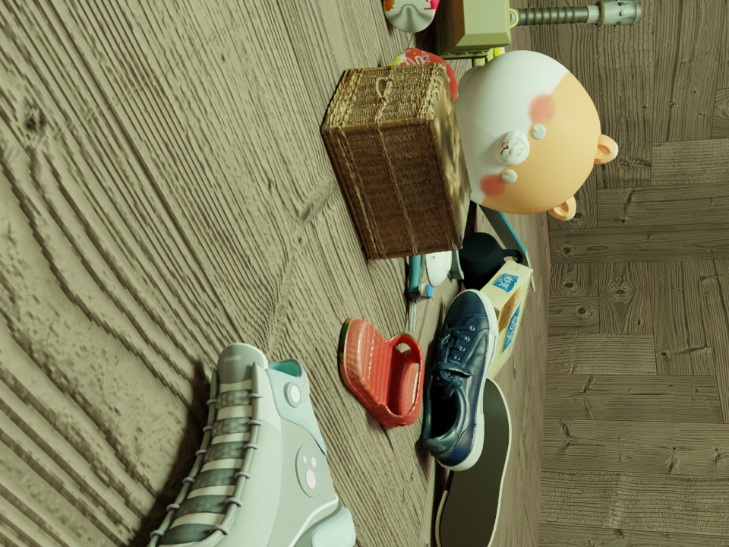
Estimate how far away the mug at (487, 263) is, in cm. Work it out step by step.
Edges: (459, 258), (524, 258)
Real size parallel to the image plane ~ 12.4 cm
Apparent size = 524 - 459 = 65 px
Focal length ~ 700 px
Depth = focal length * real size / apparent size = 700 * 12.4 / 65 = 133.5 cm
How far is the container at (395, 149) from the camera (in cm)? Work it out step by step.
Edges: (394, 66), (394, 258)
Real size parallel to the image plane ~ 21.0 cm
Apparent size = 258 - 66 = 192 px
Depth = focal length * real size / apparent size = 700 * 21.0 / 192 = 76.6 cm
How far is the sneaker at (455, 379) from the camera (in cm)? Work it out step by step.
Edges: (471, 289), (447, 468)
Real size parallel to the image plane ~ 27.5 cm
Apparent size = sqrt((471 - 447)**2 + (468 - 289)**2) = 181 px
Depth = focal length * real size / apparent size = 700 * 27.5 / 181 = 106.4 cm
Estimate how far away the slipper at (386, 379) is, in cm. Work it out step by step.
Edges: (347, 319), (411, 423)
Real size parallel to the image plane ~ 14.3 cm
Apparent size = sqrt((411 - 347)**2 + (423 - 319)**2) = 122 px
Depth = focal length * real size / apparent size = 700 * 14.3 / 122 = 82.0 cm
